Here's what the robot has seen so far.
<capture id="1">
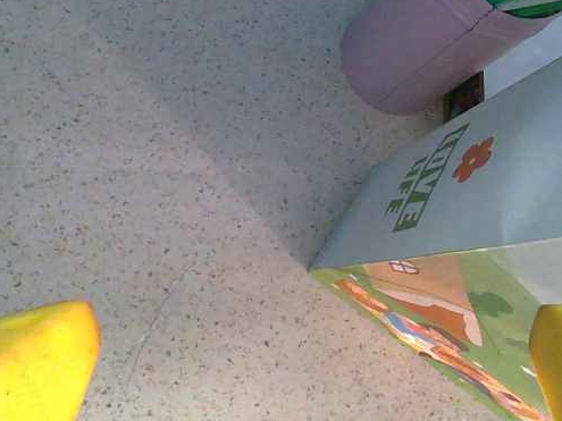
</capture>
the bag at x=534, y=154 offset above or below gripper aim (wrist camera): Up 0.4 centimetres.
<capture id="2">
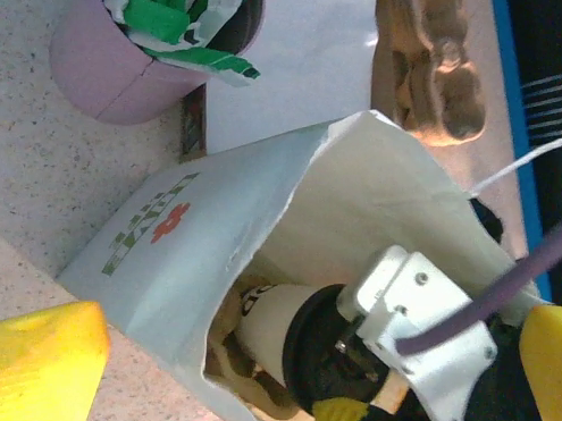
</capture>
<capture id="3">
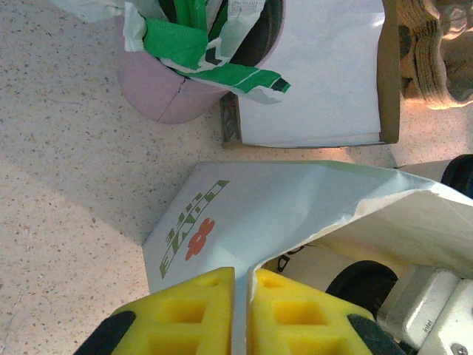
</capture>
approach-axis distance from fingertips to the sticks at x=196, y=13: 6.9 centimetres.
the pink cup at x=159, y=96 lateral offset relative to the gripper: Left 6.0 centimetres.
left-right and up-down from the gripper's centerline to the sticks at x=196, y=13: Left 1.9 centimetres / up 7.9 centimetres.
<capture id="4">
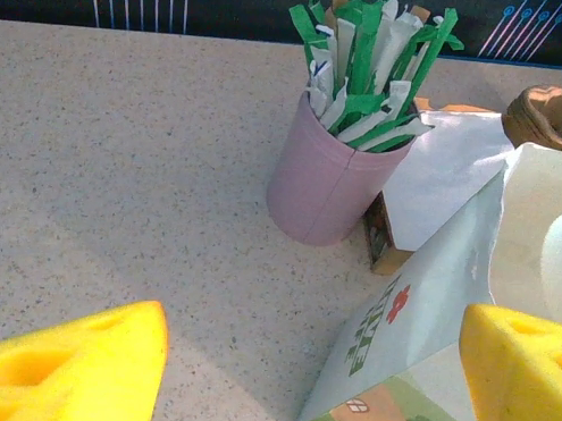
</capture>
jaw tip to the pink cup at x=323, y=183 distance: 28.2 centimetres.
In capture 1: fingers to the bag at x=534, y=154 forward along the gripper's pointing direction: 7.7 centimetres.
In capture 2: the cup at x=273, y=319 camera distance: 30.7 centimetres.
